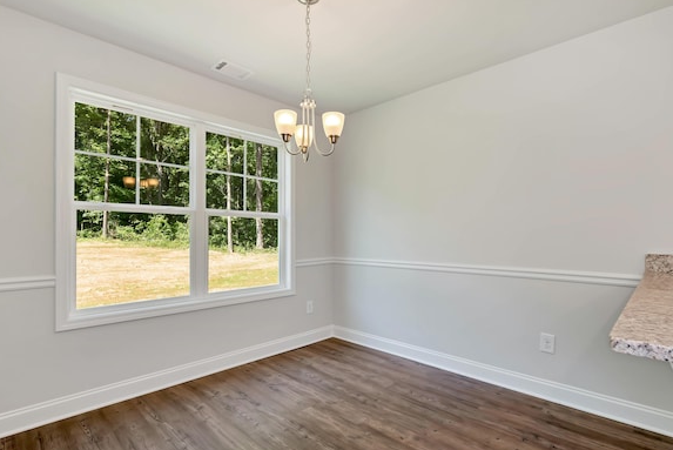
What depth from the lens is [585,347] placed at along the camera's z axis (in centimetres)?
240

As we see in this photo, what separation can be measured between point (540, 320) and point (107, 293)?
3.24 m

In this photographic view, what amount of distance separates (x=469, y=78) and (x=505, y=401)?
8.52ft

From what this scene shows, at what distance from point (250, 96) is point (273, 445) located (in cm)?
291

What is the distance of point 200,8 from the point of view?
2.08 metres

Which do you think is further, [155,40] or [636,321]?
[155,40]

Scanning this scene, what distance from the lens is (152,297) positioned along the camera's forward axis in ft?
8.90

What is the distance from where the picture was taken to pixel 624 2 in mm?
2103

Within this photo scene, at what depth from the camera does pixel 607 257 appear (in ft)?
7.67

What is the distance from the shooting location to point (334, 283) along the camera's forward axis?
13.3 ft

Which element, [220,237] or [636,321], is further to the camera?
[220,237]

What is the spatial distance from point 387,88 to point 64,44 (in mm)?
2528

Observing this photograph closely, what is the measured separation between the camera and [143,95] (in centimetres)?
260

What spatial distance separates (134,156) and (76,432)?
190cm

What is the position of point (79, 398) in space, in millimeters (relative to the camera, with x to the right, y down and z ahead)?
(-1746, 1180, 2237)

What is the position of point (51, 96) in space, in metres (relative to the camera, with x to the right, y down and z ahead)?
(-1.88, -0.84, 2.19)

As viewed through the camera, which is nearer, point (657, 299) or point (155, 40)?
point (657, 299)

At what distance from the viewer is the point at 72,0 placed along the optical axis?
1.98 meters

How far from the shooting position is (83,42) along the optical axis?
233 cm

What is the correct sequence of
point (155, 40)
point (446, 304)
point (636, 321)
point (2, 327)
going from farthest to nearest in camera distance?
point (446, 304), point (155, 40), point (2, 327), point (636, 321)

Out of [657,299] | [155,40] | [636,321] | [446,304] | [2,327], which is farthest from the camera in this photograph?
[446,304]

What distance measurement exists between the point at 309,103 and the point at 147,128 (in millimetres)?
1481

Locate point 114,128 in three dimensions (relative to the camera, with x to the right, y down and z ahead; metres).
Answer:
(-1.68, -0.73, 2.52)
